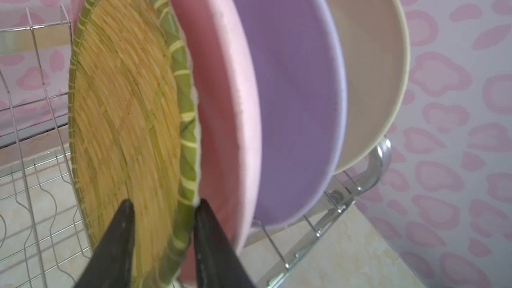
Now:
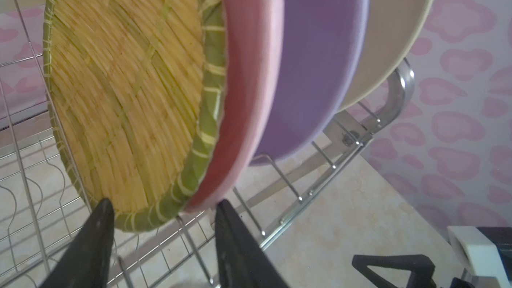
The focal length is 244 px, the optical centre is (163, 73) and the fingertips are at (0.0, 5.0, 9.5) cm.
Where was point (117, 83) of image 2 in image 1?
[124, 139]
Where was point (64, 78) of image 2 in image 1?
[84, 120]
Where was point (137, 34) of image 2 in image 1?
[140, 102]
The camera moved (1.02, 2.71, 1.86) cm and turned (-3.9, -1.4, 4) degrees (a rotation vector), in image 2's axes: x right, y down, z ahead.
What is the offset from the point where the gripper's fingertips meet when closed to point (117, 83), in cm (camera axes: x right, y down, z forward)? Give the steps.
In image 1: (124, 139)
Lens distortion: small, but non-square pixels can throw off triangulation
Estimated depth ~ 14.6 cm
Right of the camera = (x - centre x) * depth / focal length = (117 - 163) * 14.6 / 244 = -2.8 cm
Down from the camera = (y - centre y) * depth / focal length = (83 - 73) * 14.6 / 244 = 0.6 cm
Offset = (right, down, depth) - fingertips = (-2.8, 0.6, 14.6) - (0.0, 5.0, 9.5) = (-2.8, -4.4, 5.1) cm
Would closing now pinch that exact spot? no
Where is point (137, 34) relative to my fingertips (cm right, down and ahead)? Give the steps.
In image 1: (140, 102)
Lens distortion: small, but non-square pixels can throw off triangulation
Estimated depth ~ 12.8 cm
Right of the camera ~ -1.4 cm
Down from the camera ~ -1.9 cm
Offset = (right, down, depth) - fingertips = (-1.4, -1.9, 12.8) - (0.0, 5.0, 9.5) = (-1.4, -6.9, 3.3) cm
Would closing now pinch that exact spot? no
